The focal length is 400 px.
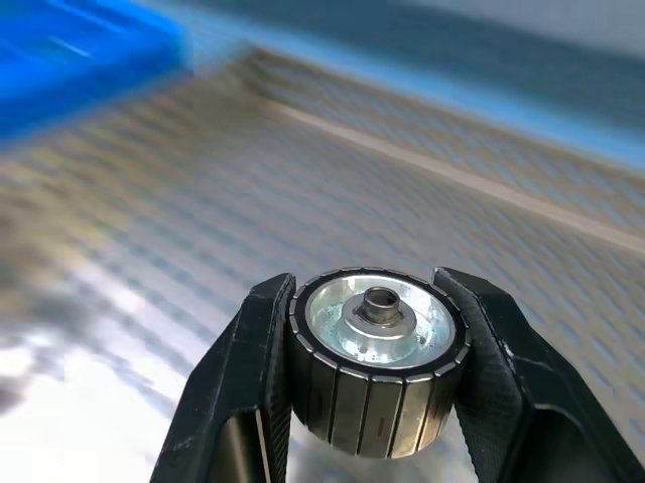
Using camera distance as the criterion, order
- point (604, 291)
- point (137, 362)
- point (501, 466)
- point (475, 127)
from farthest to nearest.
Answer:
1. point (475, 127)
2. point (604, 291)
3. point (137, 362)
4. point (501, 466)

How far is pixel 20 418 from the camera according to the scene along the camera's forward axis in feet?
0.46

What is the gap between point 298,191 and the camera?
23.0 centimetres

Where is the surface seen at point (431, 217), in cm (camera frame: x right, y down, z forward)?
(6.5, -1.3, 21.9)

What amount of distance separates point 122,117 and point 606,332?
0.28 meters

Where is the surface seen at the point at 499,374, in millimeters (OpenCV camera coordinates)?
(29, 21, 63)

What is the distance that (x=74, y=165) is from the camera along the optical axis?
0.21m

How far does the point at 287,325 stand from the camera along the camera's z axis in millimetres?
78

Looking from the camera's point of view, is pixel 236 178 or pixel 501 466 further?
pixel 236 178

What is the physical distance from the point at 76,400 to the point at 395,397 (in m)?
0.13

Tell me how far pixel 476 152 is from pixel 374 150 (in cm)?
6.3

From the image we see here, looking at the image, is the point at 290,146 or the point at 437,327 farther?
the point at 290,146

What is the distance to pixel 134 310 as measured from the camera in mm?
172

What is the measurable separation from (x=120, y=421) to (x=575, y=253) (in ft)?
0.73

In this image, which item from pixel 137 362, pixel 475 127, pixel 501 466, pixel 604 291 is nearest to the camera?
pixel 501 466

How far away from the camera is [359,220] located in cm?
21.6

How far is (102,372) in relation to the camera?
5.99 inches

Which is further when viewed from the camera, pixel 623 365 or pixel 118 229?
pixel 118 229

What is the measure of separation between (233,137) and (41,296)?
14.4 cm

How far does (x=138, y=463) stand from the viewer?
131 millimetres

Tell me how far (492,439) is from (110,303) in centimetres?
16.1

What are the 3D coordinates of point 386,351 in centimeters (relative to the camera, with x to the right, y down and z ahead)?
(1.3, 2.0, 7.2)

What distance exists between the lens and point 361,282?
90 mm
